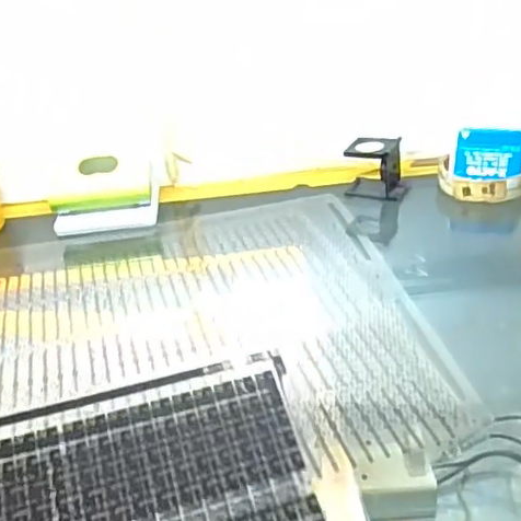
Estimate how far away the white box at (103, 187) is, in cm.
61.4
